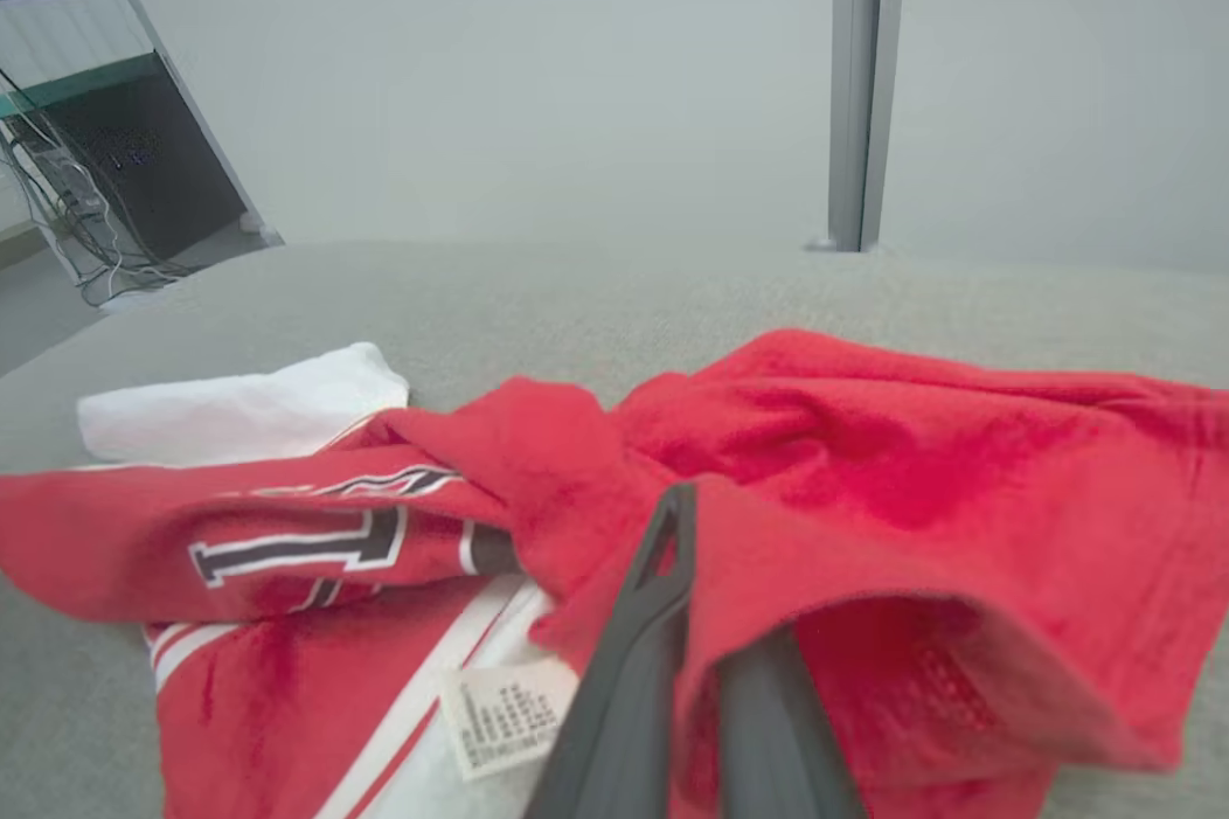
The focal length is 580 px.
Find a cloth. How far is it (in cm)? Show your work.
Position in the image: (243, 417)
Endpoints: (86, 447), (406, 384)
Size in the image = √((406 - 86)² + (447 - 384)²) = 326 px
Real size ≈ 12.9 cm
Distance = focal length × real size / size in the image = 580 × 12.9 / 326 = 23.0 cm
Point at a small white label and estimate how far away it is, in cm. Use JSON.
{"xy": [507, 703], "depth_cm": 13.4}
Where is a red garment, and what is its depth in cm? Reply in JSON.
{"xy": [991, 522], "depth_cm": 16.1}
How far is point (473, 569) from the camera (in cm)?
15.5
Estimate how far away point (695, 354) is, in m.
0.268
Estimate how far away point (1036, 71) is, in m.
0.484
